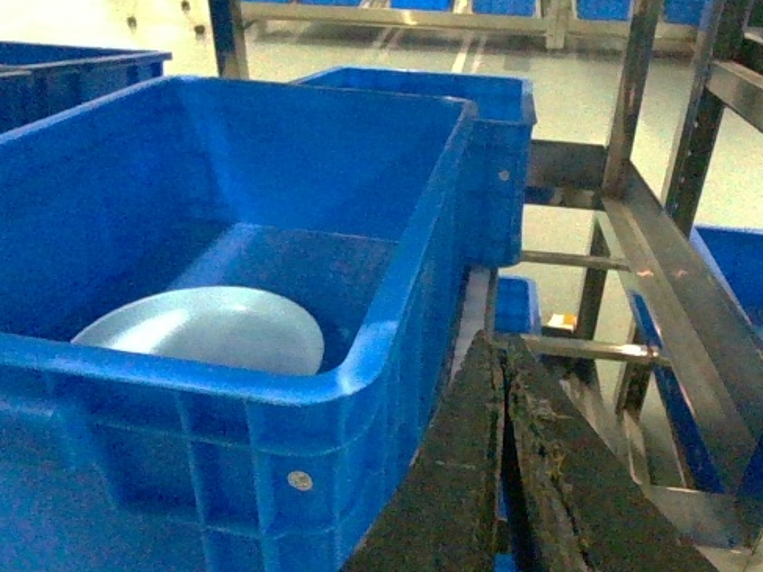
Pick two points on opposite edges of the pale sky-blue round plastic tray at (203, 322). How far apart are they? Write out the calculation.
Real size ~ 17.0 cm
Opposite edges: (116, 310), (322, 339)
Size in the image = sqrt((322 - 116)**2 + (339 - 310)**2) = 208 px
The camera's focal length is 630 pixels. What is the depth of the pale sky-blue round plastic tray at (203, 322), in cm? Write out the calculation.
Depth = focal length * real size / size in the image = 630 * 17.0 / 208 = 51.5 cm
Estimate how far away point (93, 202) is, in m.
0.55
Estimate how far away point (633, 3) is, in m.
0.95
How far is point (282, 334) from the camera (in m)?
0.51
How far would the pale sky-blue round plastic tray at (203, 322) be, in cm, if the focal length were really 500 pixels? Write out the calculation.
Depth = focal length * real size / size in the image = 500 * 17.0 / 208 = 40.9 cm
